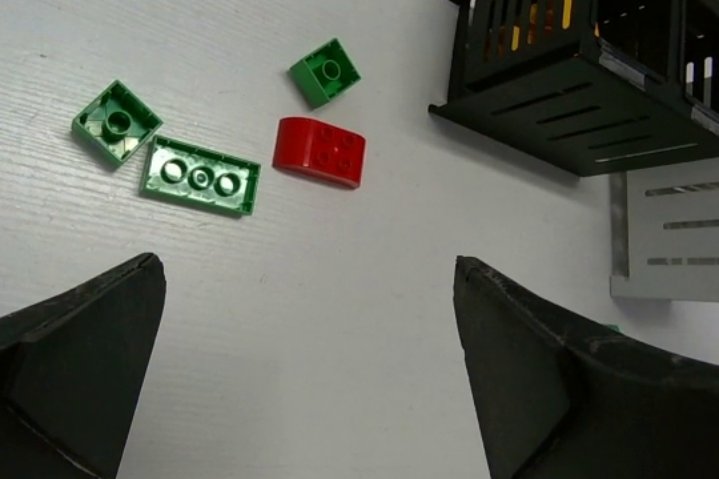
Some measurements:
> In a frame centered on the square green brick at x=115, y=123 with image x pointing right, is the x coordinate of the small green brick at x=325, y=73 negative or positive?
Positive
> From the camera's view, a person staring at the small green brick at x=325, y=73 hears 'look at the square green brick at x=115, y=123'. Which way do they turn, left or right?
Left
